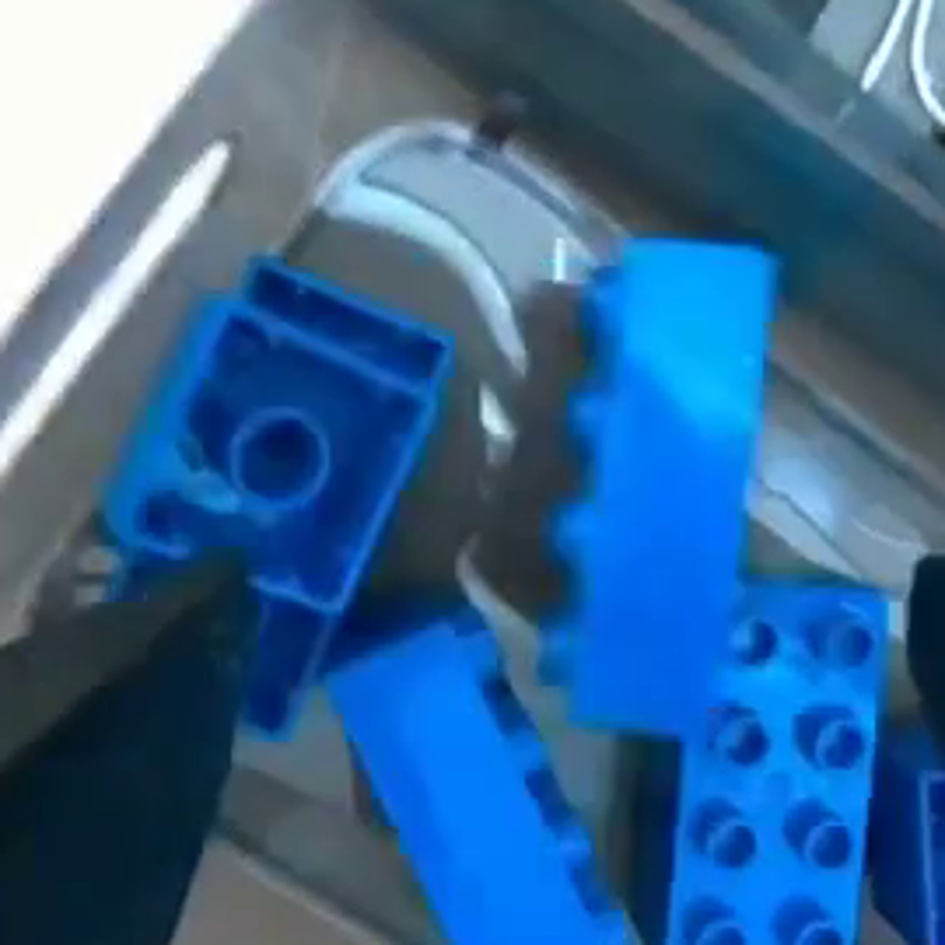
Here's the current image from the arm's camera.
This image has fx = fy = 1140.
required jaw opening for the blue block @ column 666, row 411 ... 0.02 m
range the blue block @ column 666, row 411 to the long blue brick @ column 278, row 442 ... 0.05 m
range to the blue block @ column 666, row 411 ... 0.16 m
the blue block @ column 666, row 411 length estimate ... 0.07 m
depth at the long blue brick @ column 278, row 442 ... 0.15 m
